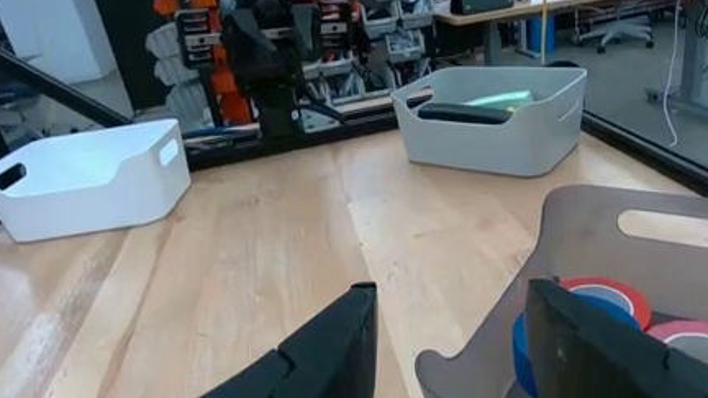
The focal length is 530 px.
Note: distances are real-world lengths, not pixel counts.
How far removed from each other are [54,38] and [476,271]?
507.0cm

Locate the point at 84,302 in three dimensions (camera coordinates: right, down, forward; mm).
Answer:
(-232, 90, 475)

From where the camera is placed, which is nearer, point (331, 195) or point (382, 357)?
point (382, 357)

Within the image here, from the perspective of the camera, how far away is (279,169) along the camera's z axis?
0.695 meters

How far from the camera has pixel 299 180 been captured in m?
0.647

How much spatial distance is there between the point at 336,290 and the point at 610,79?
12.803 feet

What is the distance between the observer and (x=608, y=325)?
78mm

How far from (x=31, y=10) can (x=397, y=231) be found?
5.004m

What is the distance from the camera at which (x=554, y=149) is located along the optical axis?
0.531 meters

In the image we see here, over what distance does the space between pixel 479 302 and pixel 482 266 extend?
4.6 cm

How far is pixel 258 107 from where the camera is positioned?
2.402ft

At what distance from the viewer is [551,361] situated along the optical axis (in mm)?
87

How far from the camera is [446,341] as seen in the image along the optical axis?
1.114 feet

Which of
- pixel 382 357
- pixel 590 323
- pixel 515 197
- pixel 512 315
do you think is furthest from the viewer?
pixel 515 197

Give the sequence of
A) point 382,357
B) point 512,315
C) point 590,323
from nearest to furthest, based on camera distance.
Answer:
point 590,323 < point 512,315 < point 382,357

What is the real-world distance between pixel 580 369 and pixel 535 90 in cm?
59.4

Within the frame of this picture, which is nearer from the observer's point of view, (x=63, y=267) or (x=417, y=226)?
(x=417, y=226)

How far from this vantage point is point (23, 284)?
1.738 ft

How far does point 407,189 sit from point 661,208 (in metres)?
0.300

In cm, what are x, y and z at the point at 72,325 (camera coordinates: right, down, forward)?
(-22.7, 10.3, 44.5)

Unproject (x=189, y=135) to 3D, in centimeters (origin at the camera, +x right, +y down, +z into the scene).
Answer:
(-26.4, -10.3, 88.7)

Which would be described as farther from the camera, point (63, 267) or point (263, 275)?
point (63, 267)

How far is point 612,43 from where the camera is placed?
183.48 inches
